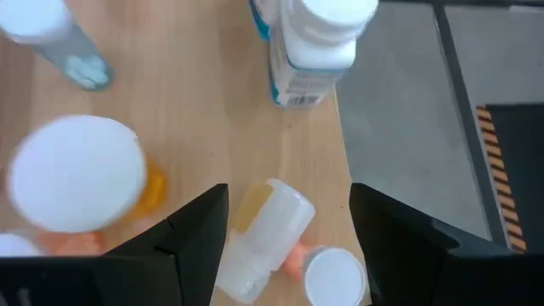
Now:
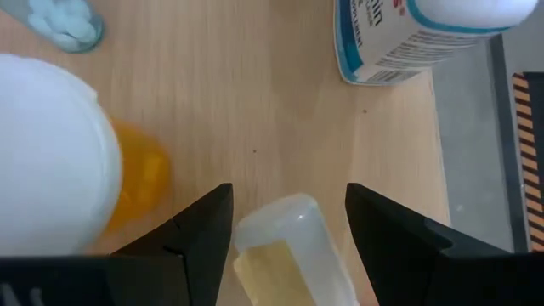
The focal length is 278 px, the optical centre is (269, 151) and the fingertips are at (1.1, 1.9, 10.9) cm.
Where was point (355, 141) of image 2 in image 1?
[283, 148]
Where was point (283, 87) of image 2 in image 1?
[232, 111]
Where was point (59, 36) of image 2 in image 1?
[83, 80]
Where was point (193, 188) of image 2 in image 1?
[179, 194]
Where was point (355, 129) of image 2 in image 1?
[283, 139]
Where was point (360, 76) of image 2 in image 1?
[281, 101]
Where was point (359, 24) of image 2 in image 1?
[274, 68]
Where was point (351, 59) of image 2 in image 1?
[273, 90]
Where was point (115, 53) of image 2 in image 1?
[119, 91]
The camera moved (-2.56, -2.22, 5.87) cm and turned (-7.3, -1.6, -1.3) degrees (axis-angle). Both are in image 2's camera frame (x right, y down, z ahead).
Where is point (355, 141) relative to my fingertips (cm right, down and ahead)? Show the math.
Match in image 1: (283, 148)
Lens distortion: small
With the camera's turn undone = (283, 148) rotated by (7.3, 1.6, 1.3) degrees = (291, 113)
Shift in x = 291 − 355 = -64 px
Pixels from centre = 291 − 269 = 22 px
Depth = (focal length × move right − pixels from centre × move ahead) ÷ shift = (278 × (-2.56) − 22 × 5.87) ÷ (-64) = (-711.68 − 129.14) ÷ (-64) = -840.82 ÷ (-64) = 13.1 cm
Right of the camera = (x − centre x) × depth ÷ focal length = (355 − 269) × 13.1 ÷ 278 = 4.1 cm
Down from the camera = (y − centre y) × depth ÷ focal length = (141 − 151) × 13.1 ÷ 278 = -0.5 cm
From the fingertips = (right, down, depth) − fingertips = (4.1, -0.5, 13.1) − (1.1, 1.9, 10.9) = (3.0, -2.4, 2.2) cm
Is that point where the fingertips would close? no
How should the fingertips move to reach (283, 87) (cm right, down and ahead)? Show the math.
Match in image 1: (232, 111)
Lens distortion: small
With the camera's turn undone = (232, 111) rotated by (7.3, 1.6, 1.3) degrees = (240, 73)
Shift in x = 240 − 283 = -43 px
Pixels from centre = 240 − 269 = -29 px
Depth = (focal length × move right − pixels from centre × move ahead) ÷ shift = (278 × (-2.56) − (-29) × 5.87) ÷ (-43) = (-711.68 − (-170.23)) ÷ (-43) = -541.45 ÷ (-43) = 12.6 cm
Right of the camera = (x − centre x) × depth ÷ focal length = (283 − 269) × 12.6 ÷ 278 = 0.6 cm
Down from the camera = (y − centre y) × depth ÷ focal length = (87 − 151) × 12.6 ÷ 278 = -2.9 cm
From the fingertips = (right, down, depth) − fingertips = (0.6, -2.9, 12.6) − (1.1, 1.9, 10.9) = (-0.5, -4.8, 1.7) cm
Is that point where the fingertips would close? no
